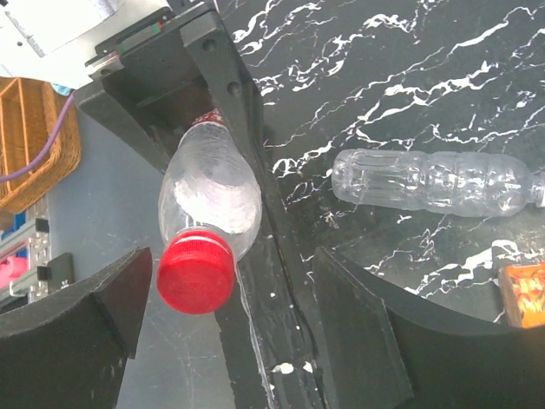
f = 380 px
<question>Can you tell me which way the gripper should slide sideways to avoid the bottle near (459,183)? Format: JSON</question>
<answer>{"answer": "left"}</answer>
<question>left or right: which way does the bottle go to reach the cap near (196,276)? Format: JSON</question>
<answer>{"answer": "left"}</answer>
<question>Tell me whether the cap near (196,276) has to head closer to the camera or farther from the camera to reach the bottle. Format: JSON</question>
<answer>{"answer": "farther"}</answer>
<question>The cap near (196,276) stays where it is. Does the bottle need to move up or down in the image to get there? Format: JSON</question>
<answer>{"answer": "down"}</answer>
